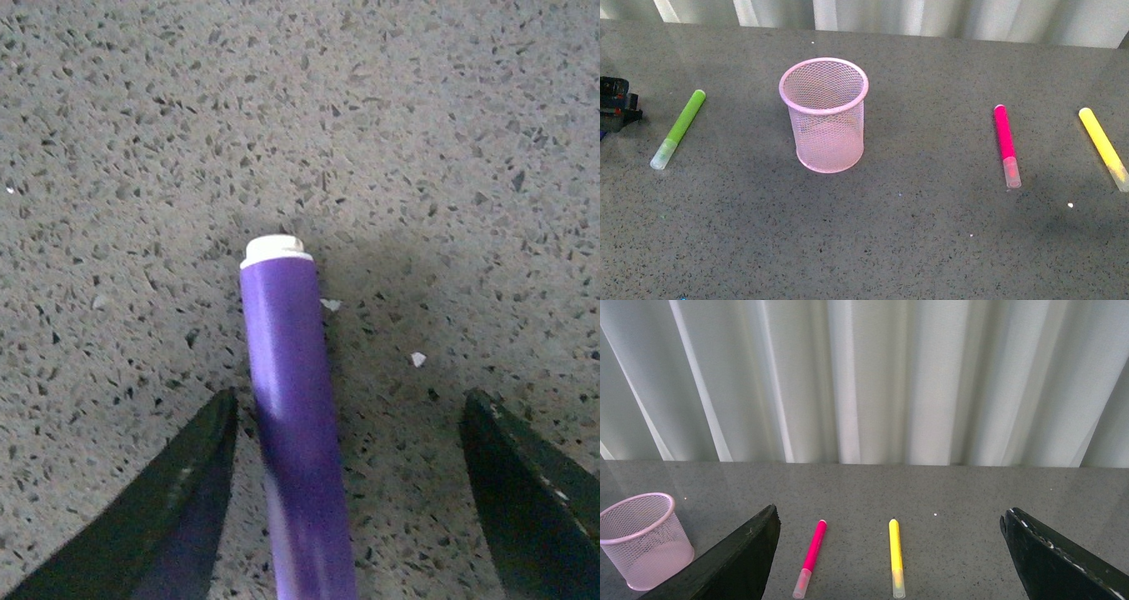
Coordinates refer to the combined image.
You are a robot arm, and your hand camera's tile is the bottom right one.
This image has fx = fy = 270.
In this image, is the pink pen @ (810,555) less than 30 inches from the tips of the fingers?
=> yep
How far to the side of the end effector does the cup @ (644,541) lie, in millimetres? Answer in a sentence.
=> With respect to the gripper tips, the lateral displacement of the cup @ (644,541) is 285 millimetres left.
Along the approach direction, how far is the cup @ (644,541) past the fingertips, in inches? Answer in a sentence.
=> Looking down the gripper's axis, the fingertips are behind the cup @ (644,541) by 6.4 inches.
